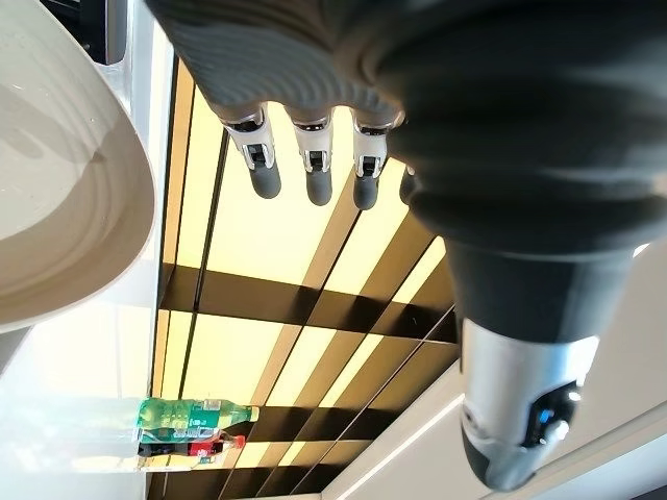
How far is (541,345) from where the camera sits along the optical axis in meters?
0.06

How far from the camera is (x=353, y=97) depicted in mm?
88

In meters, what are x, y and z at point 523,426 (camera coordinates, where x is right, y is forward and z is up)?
(0.040, 0.072, -0.035)

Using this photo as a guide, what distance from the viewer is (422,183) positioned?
0.07m

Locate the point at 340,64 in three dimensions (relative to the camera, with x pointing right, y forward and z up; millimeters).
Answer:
(0, 68, 43)

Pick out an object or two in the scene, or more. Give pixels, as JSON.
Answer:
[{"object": "bottle", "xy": [187, 414]}]

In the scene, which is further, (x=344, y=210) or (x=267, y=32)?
(x=344, y=210)

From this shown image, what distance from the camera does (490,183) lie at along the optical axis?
0.180 ft

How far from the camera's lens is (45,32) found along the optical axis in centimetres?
13.8

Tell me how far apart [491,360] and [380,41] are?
0.211 ft

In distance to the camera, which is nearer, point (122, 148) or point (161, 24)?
point (161, 24)

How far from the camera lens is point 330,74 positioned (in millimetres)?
78

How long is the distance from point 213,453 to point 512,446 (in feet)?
3.55

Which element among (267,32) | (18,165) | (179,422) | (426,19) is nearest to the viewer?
(426,19)

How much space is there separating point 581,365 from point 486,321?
2.0 centimetres

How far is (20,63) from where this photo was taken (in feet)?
0.47

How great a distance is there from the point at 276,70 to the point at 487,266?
6.6 centimetres

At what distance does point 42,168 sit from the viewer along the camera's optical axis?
0.16 meters
